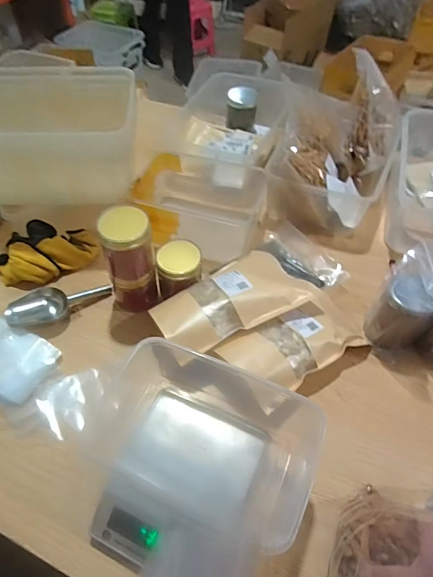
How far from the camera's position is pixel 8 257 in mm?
792

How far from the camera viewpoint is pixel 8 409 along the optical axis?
61.6 cm

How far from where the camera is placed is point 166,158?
2.940ft

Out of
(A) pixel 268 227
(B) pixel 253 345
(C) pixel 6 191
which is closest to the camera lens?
(B) pixel 253 345

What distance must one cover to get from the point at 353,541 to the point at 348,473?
6.32 inches

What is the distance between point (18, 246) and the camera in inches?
32.01

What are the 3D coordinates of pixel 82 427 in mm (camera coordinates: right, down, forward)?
(-226, 236, 597)

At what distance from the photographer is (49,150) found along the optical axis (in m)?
0.771

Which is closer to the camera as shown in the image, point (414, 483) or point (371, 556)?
point (371, 556)

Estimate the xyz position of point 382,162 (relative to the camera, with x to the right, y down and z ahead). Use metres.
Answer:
(0.370, -0.277, 0.949)

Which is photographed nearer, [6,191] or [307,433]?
[307,433]

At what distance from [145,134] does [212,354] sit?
2.255 ft

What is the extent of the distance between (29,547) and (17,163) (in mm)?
698

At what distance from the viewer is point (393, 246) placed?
916mm

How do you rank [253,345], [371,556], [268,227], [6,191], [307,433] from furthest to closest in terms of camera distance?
[268,227] > [6,191] > [253,345] > [307,433] > [371,556]

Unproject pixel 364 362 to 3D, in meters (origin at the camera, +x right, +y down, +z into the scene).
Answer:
(0.271, 0.142, 0.720)

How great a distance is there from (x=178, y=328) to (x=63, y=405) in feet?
0.806

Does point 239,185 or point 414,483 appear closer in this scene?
point 414,483

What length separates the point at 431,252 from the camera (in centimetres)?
68.6

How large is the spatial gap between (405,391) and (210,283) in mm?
393

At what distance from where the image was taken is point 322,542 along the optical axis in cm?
52.0

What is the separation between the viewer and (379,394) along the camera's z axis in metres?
0.676

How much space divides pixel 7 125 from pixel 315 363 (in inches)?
29.65
